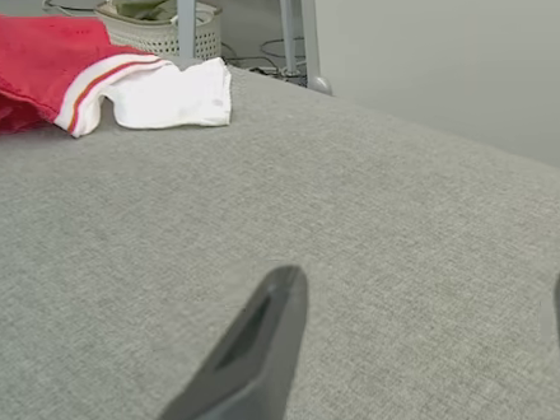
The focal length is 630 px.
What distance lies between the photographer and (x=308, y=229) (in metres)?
0.299

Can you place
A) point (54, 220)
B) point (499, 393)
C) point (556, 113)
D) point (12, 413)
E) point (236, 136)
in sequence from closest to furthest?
1. point (499, 393)
2. point (12, 413)
3. point (54, 220)
4. point (236, 136)
5. point (556, 113)

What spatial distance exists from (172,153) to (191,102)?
0.066 meters

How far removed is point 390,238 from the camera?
0.933 feet

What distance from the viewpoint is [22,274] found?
0.295m

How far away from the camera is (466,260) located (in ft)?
0.868

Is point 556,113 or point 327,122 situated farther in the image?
point 556,113

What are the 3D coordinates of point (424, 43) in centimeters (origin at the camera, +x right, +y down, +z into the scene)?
(15.9, -18.4, 67.7)

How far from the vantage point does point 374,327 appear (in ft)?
0.767

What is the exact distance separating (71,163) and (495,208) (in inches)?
9.53

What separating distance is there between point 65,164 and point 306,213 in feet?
0.505

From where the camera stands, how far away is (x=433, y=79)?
682mm

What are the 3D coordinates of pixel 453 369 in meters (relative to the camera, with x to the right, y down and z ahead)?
(0.060, 0.056, 0.210)

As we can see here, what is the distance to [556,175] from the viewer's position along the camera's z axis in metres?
0.339

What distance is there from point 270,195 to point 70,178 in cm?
11.4

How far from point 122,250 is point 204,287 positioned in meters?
0.052

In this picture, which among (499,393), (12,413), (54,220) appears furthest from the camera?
(54,220)

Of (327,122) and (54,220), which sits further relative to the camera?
(327,122)

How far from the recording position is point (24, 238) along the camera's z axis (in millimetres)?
319

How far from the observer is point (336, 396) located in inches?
8.17

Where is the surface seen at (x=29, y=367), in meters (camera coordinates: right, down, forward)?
(-0.088, 0.057, 0.242)

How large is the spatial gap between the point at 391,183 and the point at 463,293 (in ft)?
0.333

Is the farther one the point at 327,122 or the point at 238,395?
the point at 327,122
